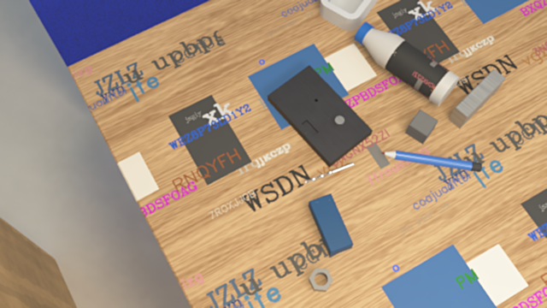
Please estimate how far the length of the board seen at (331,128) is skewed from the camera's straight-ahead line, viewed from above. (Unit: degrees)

~39°

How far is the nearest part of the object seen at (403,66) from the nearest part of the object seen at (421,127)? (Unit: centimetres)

~2.4 centimeters

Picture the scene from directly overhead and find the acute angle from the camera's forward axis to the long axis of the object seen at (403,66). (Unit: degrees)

~50°

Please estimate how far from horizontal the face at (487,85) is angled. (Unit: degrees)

~0°

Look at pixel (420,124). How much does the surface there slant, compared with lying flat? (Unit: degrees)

~1°

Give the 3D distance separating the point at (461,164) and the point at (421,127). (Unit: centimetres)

~7.0 centimeters

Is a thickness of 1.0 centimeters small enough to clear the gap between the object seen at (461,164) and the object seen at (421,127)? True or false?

True

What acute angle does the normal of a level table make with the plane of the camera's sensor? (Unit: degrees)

~67°

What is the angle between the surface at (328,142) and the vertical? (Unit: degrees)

~90°

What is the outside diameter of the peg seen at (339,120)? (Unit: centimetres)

~1.2 centimeters

